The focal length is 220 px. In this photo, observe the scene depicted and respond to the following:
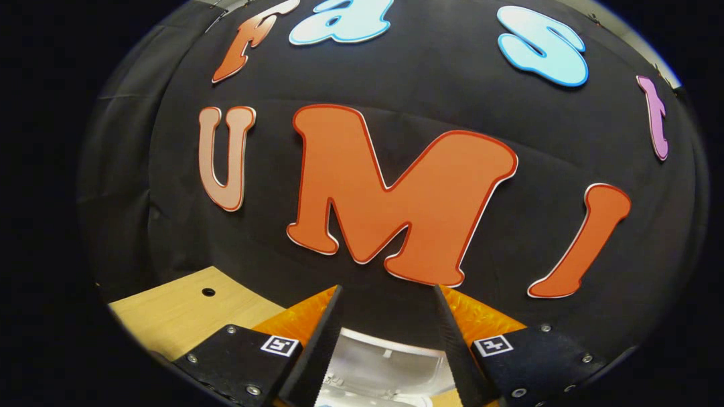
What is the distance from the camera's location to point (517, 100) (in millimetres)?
210

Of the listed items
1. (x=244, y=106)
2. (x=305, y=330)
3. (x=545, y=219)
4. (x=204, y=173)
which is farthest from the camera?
(x=204, y=173)

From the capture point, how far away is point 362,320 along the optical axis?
459 millimetres

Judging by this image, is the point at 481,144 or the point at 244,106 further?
the point at 244,106

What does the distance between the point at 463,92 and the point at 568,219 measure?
0.283m

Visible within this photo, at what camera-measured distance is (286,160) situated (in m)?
0.372

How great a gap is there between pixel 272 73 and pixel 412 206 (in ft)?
1.327

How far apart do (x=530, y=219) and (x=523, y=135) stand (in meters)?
0.145

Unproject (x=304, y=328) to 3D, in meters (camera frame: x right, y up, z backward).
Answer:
(-0.032, -0.073, -0.092)

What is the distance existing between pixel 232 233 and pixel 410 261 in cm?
50.6

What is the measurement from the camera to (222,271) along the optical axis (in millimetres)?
703

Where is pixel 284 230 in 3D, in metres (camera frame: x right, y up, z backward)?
(-0.164, -0.065, -0.432)

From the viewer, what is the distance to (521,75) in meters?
0.192

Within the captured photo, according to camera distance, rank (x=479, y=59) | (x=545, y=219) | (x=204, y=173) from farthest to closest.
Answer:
(x=204, y=173) > (x=545, y=219) > (x=479, y=59)

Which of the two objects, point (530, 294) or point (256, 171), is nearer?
point (530, 294)

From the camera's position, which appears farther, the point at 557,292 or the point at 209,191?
the point at 209,191

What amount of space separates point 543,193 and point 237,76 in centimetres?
69.7

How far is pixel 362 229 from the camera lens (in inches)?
13.71

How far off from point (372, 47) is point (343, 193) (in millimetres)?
281

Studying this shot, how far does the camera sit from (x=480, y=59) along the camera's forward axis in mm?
208

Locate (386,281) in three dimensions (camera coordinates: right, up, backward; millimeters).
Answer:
(42, -166, -378)

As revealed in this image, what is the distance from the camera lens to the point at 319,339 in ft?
0.274

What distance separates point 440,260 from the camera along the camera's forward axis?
31.9 cm
